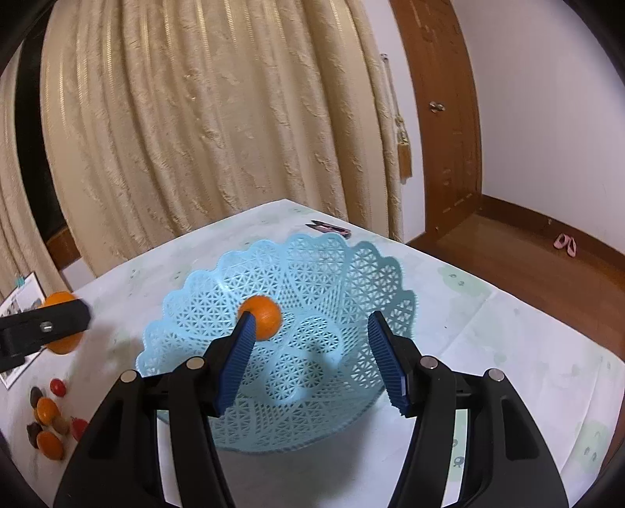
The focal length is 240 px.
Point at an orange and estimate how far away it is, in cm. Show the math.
Position in the image: (268, 314)
Edges: (248, 298), (275, 333)
Size in the image = √((275 − 248)² + (333 − 298)²) = 44 px
Physical size ≈ 3.7 cm
Depth = focal length × physical size / size in the image = 240 × 3.7 / 44 = 20.2 cm
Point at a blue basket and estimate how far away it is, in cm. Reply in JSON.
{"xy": [311, 380], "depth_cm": 16.1}
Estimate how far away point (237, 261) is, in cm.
24.9
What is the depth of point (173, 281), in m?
0.34
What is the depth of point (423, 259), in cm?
25.8
